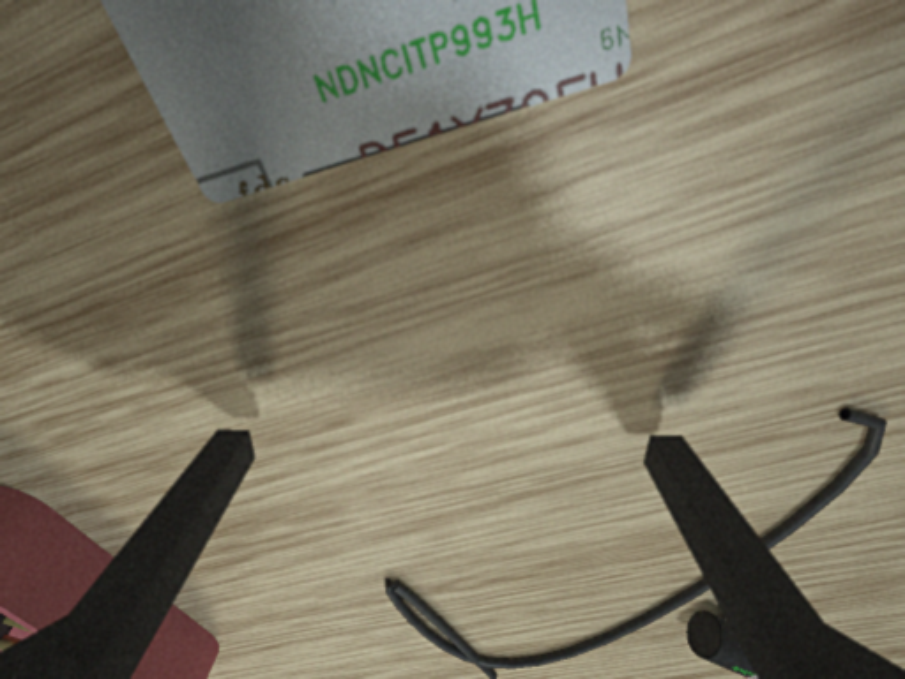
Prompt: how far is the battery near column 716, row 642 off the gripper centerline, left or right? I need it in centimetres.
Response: right by 8cm

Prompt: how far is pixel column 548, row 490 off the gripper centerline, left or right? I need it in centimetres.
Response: right by 3cm

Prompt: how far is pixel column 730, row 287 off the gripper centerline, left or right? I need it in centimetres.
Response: right by 6cm

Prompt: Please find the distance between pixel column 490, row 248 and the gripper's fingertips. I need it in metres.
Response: around 0.05m

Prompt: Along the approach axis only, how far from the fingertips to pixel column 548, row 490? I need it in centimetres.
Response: around 1cm

